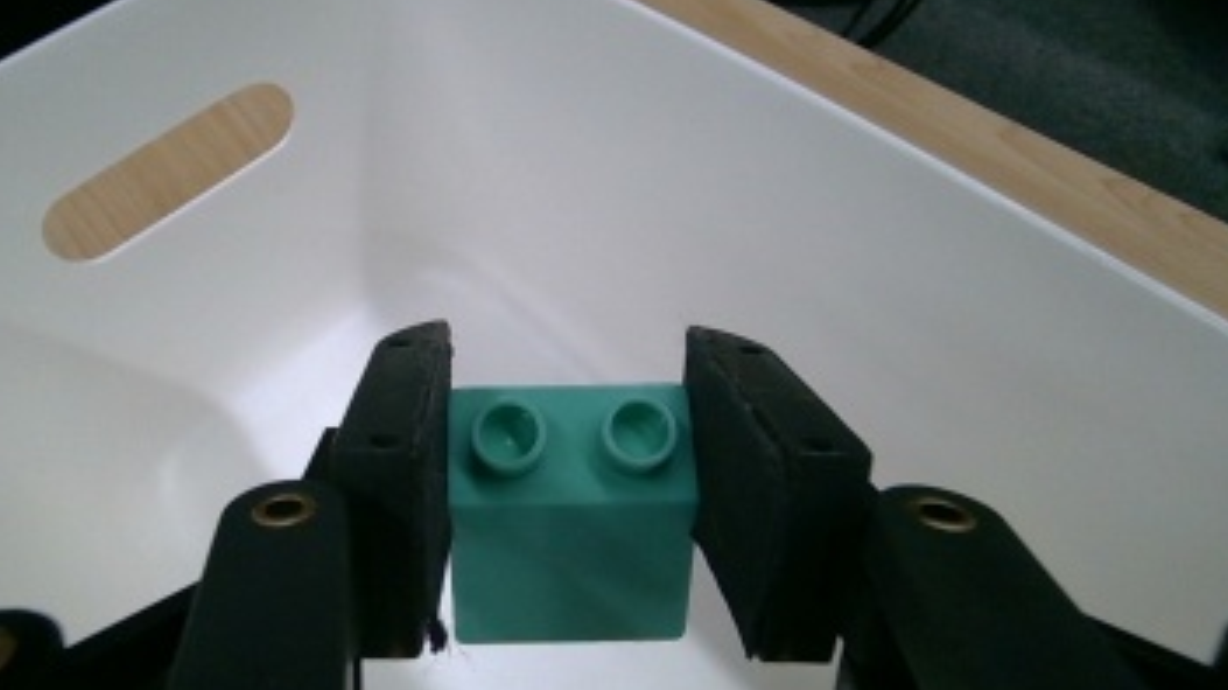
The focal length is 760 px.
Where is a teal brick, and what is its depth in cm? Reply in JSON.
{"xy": [568, 530], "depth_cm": 9.7}
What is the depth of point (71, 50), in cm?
18.9
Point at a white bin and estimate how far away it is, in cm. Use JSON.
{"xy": [29, 453], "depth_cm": 21.6}
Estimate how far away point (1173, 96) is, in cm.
120.0
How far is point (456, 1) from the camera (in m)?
0.215
